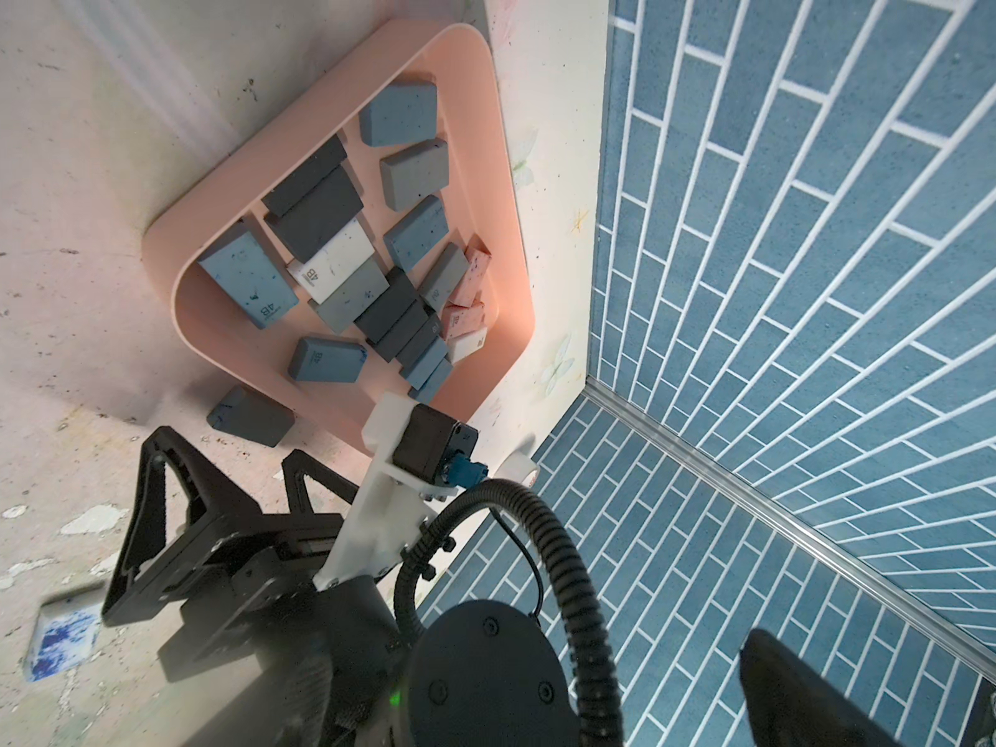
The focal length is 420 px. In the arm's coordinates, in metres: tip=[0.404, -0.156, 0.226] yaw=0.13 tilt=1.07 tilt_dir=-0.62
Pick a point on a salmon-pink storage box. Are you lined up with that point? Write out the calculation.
Salmon-pink storage box: pixel (160, 241)
Where the gripper would land, going straight down: (73, 224)
Offset right in the image ≈ 0.015 m
Offset up in the image ≈ -0.009 m
Image right, in the arm's axes = (cos(yaw), sin(yaw)) = (cos(0.13), sin(0.13)) = (0.992, 0.130)
Image up, in the arm's axes = (-sin(yaw), cos(yaw)) = (-0.130, 0.992)
Move = offset right * image right + offset up * image up = 0.015 * (0.992, 0.130) + (-0.009) * (-0.130, 0.992) = (0.016, -0.007) m
Goal = tip + move = (0.404, -0.156) + (0.016, -0.007) = (0.420, -0.163) m
Length of the move = sqrt(0.016^2 + (-0.007)^2) = 0.017 m
Lined up (within 0.02 m)? 0.017 < 0.02, so yes
